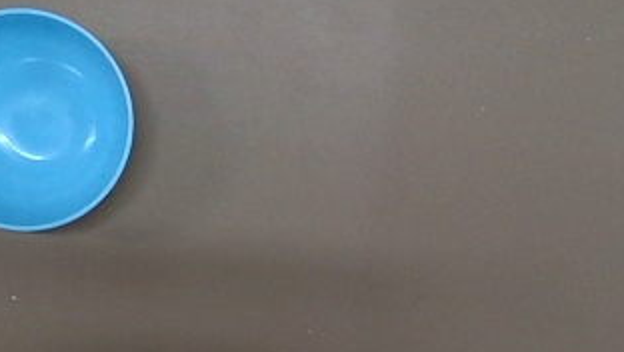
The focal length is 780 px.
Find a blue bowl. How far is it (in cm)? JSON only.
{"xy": [23, 101], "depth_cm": 50.7}
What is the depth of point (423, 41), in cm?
52.0
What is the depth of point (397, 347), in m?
0.546
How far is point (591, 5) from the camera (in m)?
0.518
